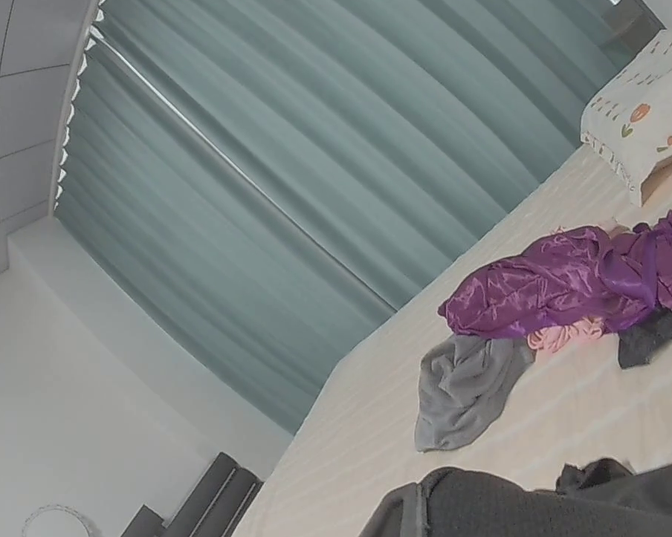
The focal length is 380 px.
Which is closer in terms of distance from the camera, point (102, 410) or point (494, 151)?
point (494, 151)

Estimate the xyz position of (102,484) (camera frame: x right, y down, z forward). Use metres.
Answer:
(-1.715, 1.455, 2.340)

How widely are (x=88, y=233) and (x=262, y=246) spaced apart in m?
1.768

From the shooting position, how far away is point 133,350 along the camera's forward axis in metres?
2.794

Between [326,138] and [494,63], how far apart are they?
2.654 ft

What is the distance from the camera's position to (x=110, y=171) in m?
2.494

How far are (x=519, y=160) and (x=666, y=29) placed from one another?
77.1 centimetres

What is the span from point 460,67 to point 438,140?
316mm

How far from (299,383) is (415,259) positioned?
1.332 meters

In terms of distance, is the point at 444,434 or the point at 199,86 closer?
the point at 444,434

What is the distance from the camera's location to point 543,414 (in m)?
0.407

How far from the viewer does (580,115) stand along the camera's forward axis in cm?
127.7

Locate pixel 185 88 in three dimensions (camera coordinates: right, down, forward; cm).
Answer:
(-83.0, -95.4, 196.0)

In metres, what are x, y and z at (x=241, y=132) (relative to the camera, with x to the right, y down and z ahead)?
(-0.495, -0.686, 1.936)

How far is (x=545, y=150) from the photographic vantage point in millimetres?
1390

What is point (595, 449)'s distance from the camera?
0.296 m

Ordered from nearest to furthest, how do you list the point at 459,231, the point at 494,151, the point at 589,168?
1. the point at 589,168
2. the point at 494,151
3. the point at 459,231

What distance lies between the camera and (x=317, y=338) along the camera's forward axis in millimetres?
2363

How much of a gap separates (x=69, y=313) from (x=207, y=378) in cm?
116.9

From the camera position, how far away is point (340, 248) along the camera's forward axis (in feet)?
6.557

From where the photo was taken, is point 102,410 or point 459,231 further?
point 102,410

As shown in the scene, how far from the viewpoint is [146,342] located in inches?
113.77

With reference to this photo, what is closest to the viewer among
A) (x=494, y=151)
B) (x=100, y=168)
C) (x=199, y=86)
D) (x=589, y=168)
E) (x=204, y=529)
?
(x=589, y=168)
